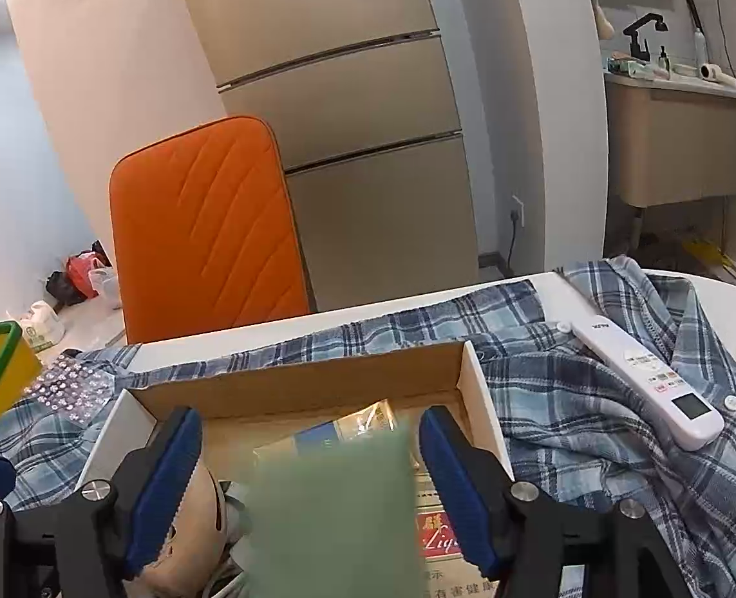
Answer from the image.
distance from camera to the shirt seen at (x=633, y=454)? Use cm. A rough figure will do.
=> Around 17 cm
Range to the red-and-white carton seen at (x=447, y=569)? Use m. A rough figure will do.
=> Around 0.12 m
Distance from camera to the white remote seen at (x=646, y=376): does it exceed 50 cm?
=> No
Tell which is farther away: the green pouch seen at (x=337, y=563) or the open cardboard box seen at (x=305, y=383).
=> The open cardboard box
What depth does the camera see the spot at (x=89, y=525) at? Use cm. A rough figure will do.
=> Around 5 cm
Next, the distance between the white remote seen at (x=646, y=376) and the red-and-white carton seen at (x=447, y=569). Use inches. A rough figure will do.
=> Around 6 in
